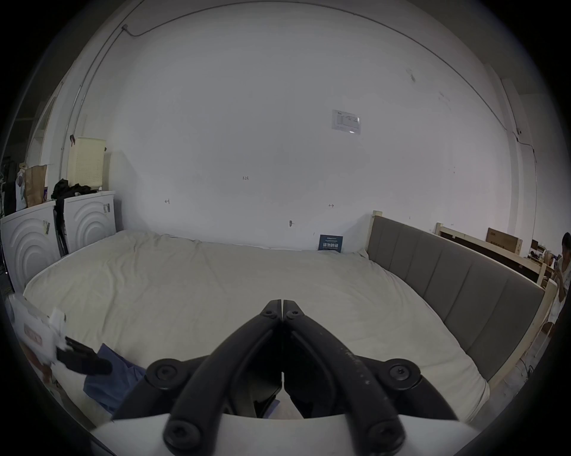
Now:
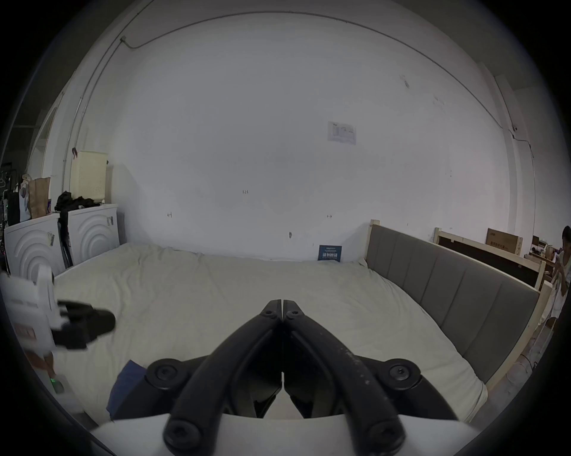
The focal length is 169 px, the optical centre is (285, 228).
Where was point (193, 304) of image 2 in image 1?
[189, 292]
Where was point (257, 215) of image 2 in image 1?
[257, 203]
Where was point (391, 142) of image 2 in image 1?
[395, 133]
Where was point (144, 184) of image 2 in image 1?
[142, 170]
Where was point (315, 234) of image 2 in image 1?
[316, 223]
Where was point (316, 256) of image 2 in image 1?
[317, 246]
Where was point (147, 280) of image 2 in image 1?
[142, 267]
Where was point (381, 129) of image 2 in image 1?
[385, 120]
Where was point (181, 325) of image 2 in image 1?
[175, 314]
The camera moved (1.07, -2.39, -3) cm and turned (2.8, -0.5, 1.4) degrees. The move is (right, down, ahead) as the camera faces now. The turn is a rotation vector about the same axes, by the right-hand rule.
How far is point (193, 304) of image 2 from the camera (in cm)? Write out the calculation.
Match in image 1: (189, 292)
Lens distortion: too large to triangulate
Depth ~ 56.1 cm
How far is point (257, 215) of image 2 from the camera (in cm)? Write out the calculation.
Match in image 1: (257, 203)
Lens distortion: small
Corrected for the turn = (257, 203) rotated by (-2.8, 0.5, -1.4) degrees = (258, 212)
Parallax in y = 212 - 215 = -3 px, too small to triangulate
Depth ~ 118.0 cm
